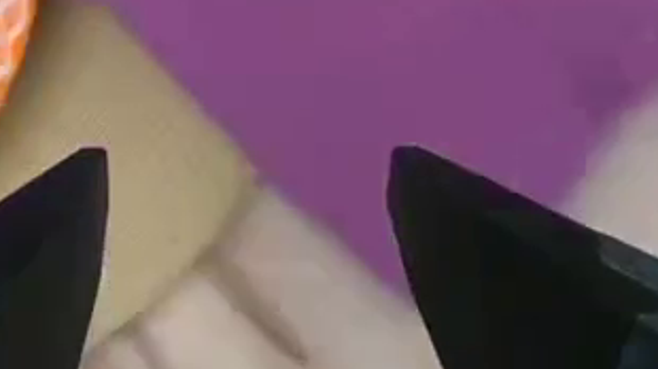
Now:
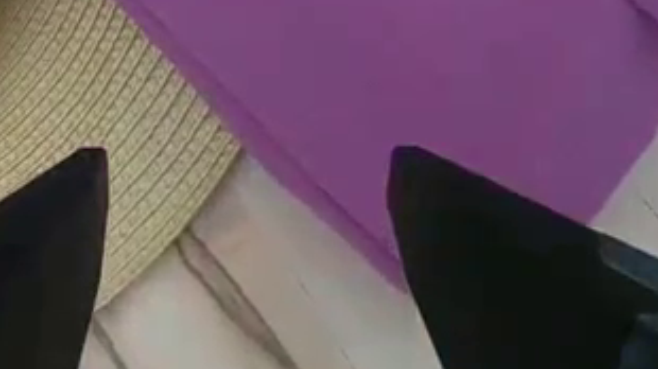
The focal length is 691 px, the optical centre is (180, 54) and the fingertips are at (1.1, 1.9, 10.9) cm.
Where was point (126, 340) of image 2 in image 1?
[159, 349]
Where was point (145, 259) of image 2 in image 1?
[173, 276]
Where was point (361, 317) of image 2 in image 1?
[365, 322]
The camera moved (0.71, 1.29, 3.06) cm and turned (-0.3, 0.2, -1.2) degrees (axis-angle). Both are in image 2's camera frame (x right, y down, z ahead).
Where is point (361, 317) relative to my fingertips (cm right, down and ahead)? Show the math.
Match in image 1: (365, 322)
Lens distortion: small
Corrected for the turn = (365, 322) rotated by (0.3, -0.2, 1.2) degrees = (356, 321)
Parallax in x = 356 - 361 = -5 px, too small to triangulate
Depth ≈ 18.6 cm
Right of the camera = (x - centre x) × depth / focal length = (361 - 180) × 18.6 / 691 = 4.9 cm
Down from the camera = (y - centre y) × depth / focal length = (317 - 54) × 18.6 / 691 = 7.1 cm
From the fingertips = (right, down, depth) - fingertips = (4.9, 7.1, 18.6) - (1.1, 1.9, 10.9) = (3.8, 5.2, 7.7) cm
Would the fingertips close on that exact spot? no
